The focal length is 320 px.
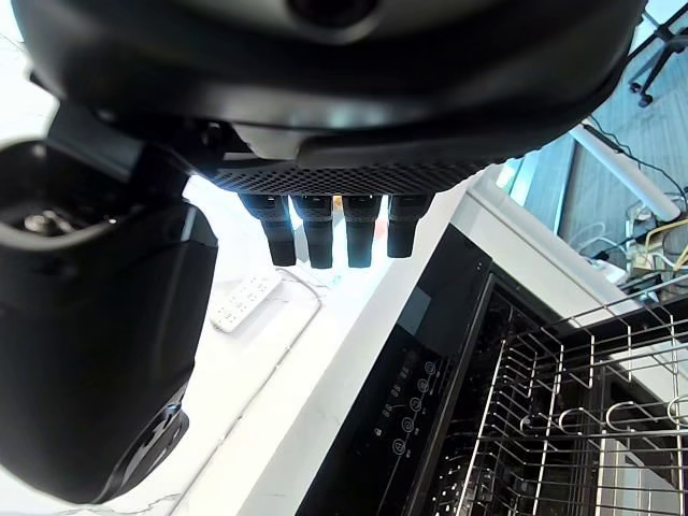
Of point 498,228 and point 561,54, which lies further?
point 498,228

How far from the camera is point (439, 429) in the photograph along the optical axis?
384mm

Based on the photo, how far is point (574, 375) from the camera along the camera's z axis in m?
0.496

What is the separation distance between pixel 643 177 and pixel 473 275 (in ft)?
3.428

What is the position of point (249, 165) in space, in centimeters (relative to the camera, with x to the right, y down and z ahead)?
(-1.9, -2.2, 6.8)

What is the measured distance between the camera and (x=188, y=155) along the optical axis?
5.9 cm

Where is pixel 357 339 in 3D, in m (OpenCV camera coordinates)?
(0.016, 0.076, 0.348)

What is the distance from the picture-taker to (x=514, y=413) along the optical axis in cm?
47.3

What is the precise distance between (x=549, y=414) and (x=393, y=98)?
1.912 ft

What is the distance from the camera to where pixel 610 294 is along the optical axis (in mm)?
648

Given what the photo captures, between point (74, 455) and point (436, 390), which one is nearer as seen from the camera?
point (74, 455)

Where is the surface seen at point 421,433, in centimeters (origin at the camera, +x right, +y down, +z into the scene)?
(9.2, 19.1, 37.5)

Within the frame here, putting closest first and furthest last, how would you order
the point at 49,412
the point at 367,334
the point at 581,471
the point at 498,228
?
the point at 49,412 < the point at 367,334 < the point at 581,471 < the point at 498,228

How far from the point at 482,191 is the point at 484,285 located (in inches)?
8.81

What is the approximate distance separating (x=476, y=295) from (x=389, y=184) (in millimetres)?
481

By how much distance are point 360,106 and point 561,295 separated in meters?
0.674

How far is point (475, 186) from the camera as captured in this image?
0.648 metres

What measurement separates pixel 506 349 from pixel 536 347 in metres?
0.062

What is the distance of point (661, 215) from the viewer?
1.131 meters

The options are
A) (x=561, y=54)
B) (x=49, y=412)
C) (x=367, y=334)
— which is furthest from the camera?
(x=367, y=334)

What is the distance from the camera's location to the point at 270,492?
257 millimetres

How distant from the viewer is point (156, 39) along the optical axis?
40 millimetres
